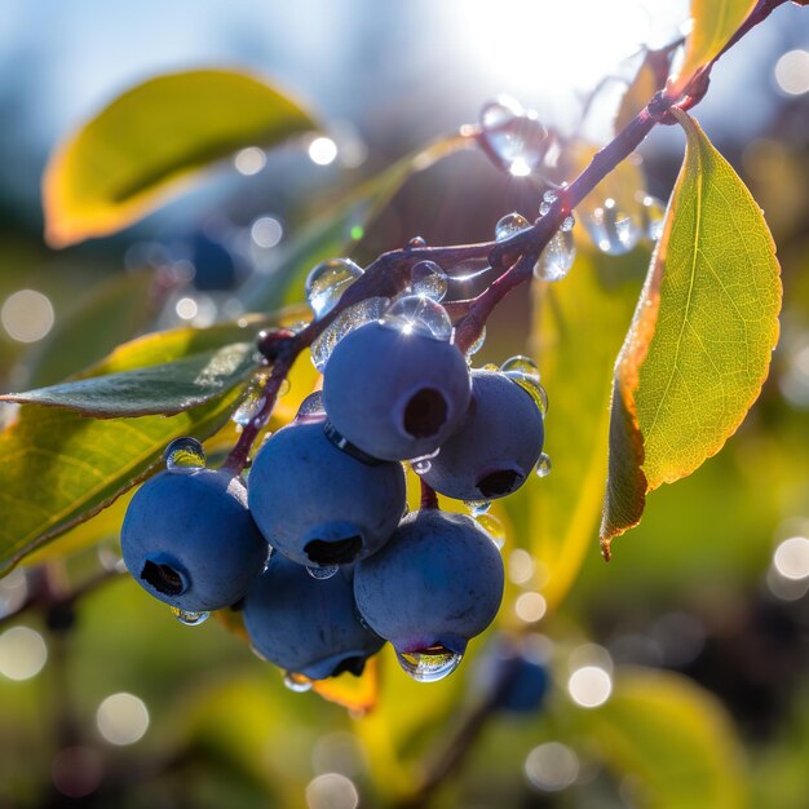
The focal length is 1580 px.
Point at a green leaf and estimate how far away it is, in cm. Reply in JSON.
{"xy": [694, 335], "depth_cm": 15.3}
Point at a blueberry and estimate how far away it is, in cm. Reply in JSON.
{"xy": [430, 586], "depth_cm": 14.6}
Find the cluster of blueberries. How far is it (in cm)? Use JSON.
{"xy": [350, 512], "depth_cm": 13.9}
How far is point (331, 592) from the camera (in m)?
0.158
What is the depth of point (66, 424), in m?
0.164
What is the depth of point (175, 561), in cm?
14.5
